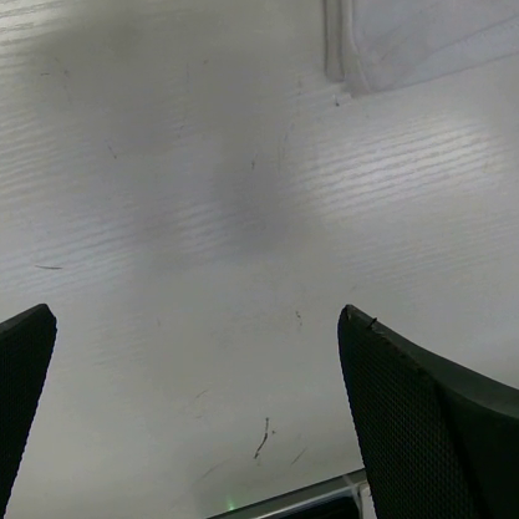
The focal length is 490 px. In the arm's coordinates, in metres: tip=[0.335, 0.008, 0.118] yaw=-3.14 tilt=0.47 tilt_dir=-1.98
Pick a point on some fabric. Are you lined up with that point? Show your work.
Fabric: at (413, 19)
Spot straight below the gripper: (159, 199)
Error right in the picture ~ 0.121 m
Error up in the picture ~ 0.082 m
Picture right, in the arm's axes = (cos(yaw), sin(yaw)) = (cos(-3.14), sin(-3.14)) = (-1.000, -0.002)
Picture up, in the arm's axes = (-sin(yaw), cos(yaw)) = (0.002, -1.000)
Move = error right * picture right + error up * picture up = 0.121 * (-1.000, -0.002) + 0.082 * (0.002, -1.000) = (-0.121, -0.082) m
New position = tip + move = (0.335, 0.008) + (-0.121, -0.082) = (0.214, -0.074) m
Length of the move = sqrt((-0.121)**2 + (-0.082)**2) = 0.146 m
Lined up (within 0.02 m)? 0.146 >= 0.02, so no
